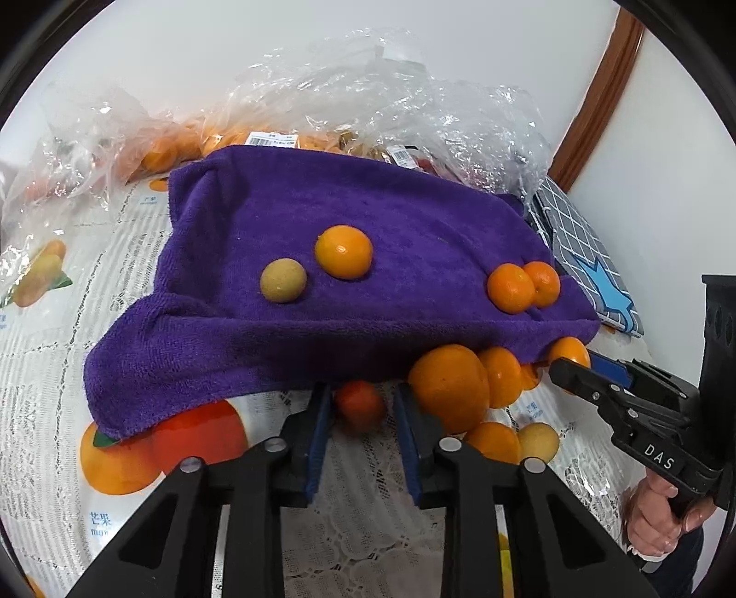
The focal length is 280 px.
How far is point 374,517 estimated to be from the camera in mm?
97

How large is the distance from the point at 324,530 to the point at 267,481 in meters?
0.050

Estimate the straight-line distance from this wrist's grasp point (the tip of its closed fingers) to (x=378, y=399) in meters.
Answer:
0.016

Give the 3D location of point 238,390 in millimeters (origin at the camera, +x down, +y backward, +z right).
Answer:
(31, -111, -54)

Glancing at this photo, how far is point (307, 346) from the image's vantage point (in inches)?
4.23

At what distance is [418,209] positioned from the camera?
266mm

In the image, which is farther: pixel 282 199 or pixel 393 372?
pixel 282 199

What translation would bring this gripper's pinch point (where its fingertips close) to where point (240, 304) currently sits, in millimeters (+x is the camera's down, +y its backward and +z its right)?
(-43, -9, -65)

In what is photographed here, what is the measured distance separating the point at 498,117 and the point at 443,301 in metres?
0.285

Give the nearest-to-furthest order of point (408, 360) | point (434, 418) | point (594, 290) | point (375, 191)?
point (434, 418)
point (408, 360)
point (375, 191)
point (594, 290)

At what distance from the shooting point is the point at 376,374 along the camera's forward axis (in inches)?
5.23

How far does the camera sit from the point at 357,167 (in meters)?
0.247

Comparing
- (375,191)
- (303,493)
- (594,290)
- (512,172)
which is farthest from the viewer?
(512,172)

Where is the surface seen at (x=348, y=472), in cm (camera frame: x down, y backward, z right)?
(6.6, -10.9, -0.6)

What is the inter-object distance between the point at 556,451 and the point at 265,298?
0.185 m

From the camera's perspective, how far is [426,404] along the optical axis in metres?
0.110

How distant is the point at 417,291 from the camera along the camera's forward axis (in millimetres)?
189

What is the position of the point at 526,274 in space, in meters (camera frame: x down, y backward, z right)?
(-0.036, -0.197, 0.129)

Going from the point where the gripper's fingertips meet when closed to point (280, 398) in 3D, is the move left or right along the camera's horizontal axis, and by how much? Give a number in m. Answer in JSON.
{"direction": "left", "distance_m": 0.038}

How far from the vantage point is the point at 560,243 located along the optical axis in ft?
1.064

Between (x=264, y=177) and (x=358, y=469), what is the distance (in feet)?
0.767

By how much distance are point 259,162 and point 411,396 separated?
0.228 metres

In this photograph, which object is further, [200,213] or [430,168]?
[430,168]

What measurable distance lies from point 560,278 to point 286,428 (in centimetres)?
28.3

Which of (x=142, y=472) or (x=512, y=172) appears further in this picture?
(x=512, y=172)

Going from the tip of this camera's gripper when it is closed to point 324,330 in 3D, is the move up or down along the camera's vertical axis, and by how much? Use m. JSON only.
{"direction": "up", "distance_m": 0.030}

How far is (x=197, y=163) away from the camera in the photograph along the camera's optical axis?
155mm
